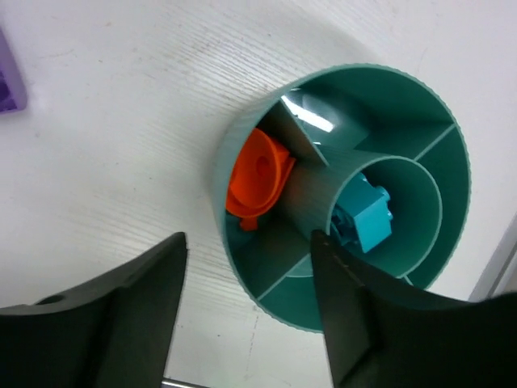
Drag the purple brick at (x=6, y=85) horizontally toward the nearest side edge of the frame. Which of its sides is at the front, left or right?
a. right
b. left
b
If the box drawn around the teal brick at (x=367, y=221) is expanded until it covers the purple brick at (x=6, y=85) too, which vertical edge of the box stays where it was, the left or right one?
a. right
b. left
a
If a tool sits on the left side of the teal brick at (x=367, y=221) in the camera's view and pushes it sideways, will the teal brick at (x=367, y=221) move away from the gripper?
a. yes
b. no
a
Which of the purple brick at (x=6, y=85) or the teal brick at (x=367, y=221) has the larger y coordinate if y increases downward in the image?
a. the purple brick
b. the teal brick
b
